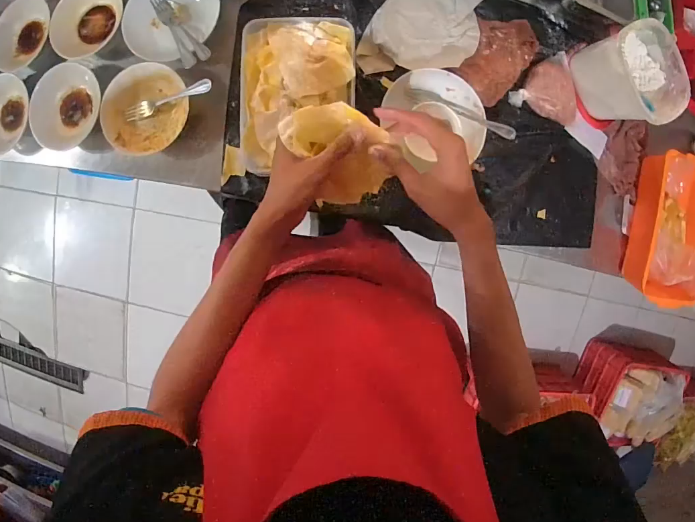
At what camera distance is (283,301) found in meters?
0.46

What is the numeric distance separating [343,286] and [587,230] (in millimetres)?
541

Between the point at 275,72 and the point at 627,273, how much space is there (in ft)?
2.44

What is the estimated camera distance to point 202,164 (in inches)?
25.52

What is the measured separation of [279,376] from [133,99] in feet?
1.73

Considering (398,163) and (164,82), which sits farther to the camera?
(164,82)

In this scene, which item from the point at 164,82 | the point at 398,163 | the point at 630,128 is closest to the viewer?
the point at 398,163

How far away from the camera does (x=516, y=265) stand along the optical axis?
5.491ft

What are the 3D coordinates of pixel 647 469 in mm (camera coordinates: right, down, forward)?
(1895, 1263, 1806)

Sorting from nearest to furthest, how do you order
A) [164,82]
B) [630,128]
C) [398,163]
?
[398,163], [164,82], [630,128]

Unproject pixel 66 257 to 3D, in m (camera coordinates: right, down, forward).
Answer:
(-1.206, -0.012, 1.484)

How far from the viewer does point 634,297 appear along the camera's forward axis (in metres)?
1.79

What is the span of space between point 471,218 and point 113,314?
162.0 centimetres

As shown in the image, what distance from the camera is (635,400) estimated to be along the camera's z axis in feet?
4.80

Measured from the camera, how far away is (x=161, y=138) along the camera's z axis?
1.944 ft

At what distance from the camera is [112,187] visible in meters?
1.45

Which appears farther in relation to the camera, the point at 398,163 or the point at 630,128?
the point at 630,128

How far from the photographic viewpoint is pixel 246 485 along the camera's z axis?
8.81 inches

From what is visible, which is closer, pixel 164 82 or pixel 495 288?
pixel 495 288

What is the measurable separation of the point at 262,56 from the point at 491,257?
1.387 feet

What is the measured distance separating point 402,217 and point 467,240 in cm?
26.2

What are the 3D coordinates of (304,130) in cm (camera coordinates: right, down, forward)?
(-4.4, -13.9, 42.4)

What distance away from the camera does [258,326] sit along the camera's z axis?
42.2cm
